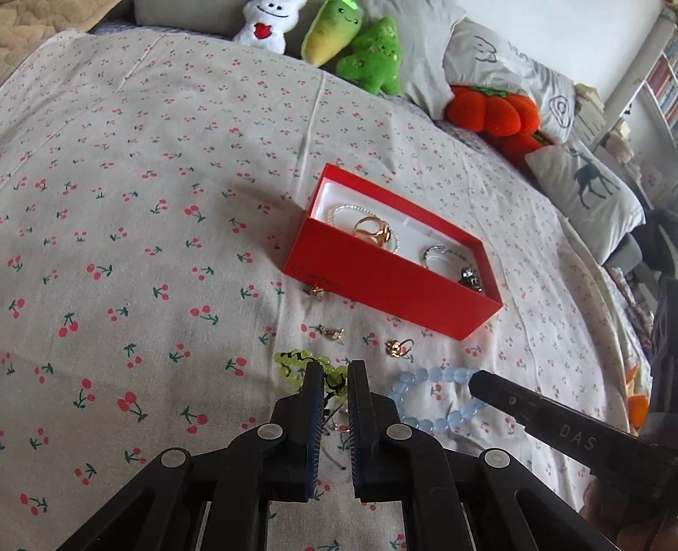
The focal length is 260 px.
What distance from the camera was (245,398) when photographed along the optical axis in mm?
167

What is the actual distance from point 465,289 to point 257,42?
25.21 inches

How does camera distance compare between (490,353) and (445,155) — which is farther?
(445,155)

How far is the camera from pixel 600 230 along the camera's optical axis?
0.639m

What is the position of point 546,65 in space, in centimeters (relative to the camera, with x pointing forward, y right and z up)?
(84.3, 87.3, 92.2)

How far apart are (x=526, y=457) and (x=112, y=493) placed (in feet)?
0.992

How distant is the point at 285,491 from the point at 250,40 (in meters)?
0.729

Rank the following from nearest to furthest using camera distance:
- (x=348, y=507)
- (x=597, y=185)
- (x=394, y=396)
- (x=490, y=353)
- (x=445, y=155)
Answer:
1. (x=348, y=507)
2. (x=394, y=396)
3. (x=490, y=353)
4. (x=445, y=155)
5. (x=597, y=185)

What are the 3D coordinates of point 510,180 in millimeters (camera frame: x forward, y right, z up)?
(587, 377, 229)

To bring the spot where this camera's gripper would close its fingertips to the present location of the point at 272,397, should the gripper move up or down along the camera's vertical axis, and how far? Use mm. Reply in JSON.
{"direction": "down", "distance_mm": 32}

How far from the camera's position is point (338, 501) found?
0.477ft

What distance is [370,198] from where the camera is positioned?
0.287 meters

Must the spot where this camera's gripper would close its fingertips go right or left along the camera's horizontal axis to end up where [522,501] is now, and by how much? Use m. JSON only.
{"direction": "right", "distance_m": 0.044}

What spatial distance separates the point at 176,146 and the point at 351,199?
0.190 meters

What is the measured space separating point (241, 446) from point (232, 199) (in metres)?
0.228

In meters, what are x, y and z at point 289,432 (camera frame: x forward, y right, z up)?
(0.078, -0.014, -0.040)

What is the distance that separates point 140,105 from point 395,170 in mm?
363

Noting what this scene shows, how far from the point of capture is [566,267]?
0.527 metres

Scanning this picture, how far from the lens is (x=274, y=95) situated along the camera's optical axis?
398mm

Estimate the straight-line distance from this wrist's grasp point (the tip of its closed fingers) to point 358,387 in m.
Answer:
0.028

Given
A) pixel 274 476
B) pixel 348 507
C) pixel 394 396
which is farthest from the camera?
pixel 394 396

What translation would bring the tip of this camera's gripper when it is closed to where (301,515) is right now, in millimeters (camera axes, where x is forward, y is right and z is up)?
(1, -19, -87)

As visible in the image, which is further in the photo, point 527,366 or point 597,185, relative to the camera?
point 597,185

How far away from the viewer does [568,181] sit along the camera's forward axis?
2.285 feet

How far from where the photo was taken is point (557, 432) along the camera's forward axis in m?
0.100

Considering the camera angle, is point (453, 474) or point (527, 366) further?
point (527, 366)

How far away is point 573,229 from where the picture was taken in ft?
1.925
